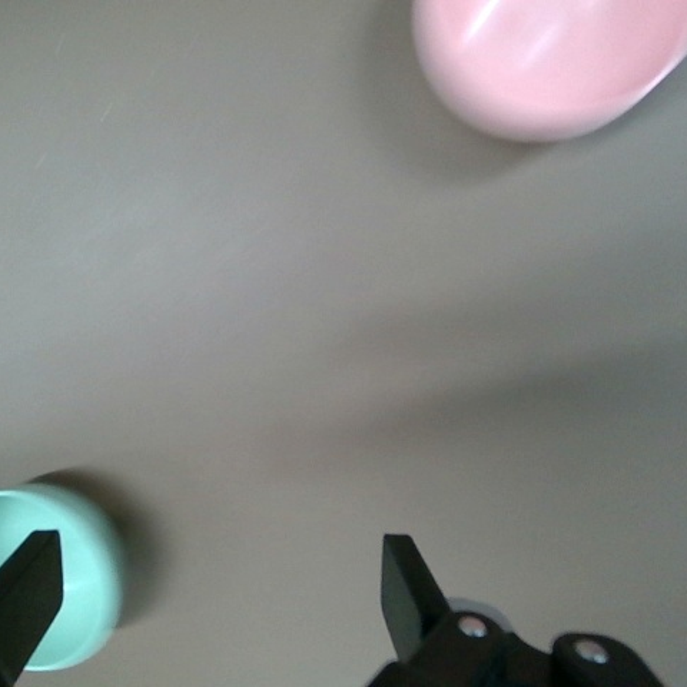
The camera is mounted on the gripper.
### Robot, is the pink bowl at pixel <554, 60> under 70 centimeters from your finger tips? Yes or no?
yes

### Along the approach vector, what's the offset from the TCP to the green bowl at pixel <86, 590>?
21.9 centimeters

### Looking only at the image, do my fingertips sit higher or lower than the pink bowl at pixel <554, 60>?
lower

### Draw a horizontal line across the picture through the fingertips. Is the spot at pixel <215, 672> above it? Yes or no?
no

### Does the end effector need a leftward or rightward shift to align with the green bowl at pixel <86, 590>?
left

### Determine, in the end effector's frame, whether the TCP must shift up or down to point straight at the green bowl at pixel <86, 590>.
down

